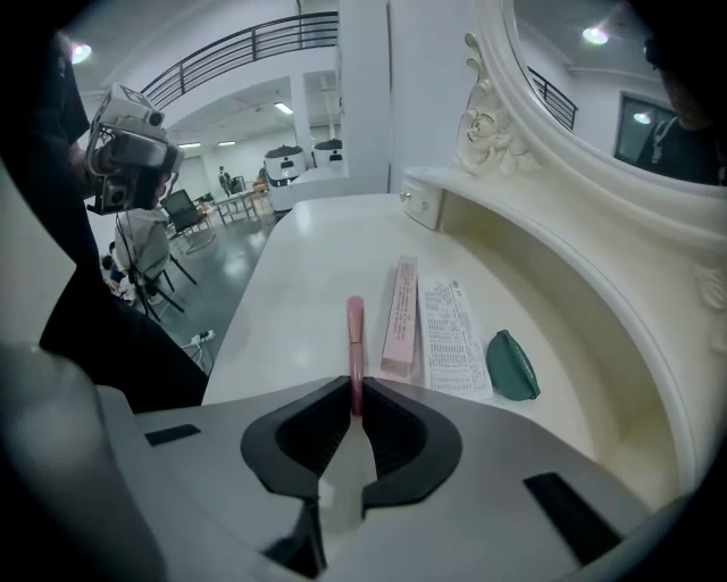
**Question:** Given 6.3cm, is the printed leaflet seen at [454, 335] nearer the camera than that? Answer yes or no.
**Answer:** no

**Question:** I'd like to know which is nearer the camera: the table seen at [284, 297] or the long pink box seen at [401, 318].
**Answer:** The long pink box sits closer.

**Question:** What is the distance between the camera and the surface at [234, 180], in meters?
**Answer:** Estimated at 3.178m.

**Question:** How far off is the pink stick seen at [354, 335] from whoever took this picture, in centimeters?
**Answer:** Maybe 13.2cm.

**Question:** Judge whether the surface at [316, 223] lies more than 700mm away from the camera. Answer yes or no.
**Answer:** no

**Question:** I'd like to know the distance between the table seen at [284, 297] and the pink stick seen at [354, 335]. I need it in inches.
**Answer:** About 3.9in, straight-line.

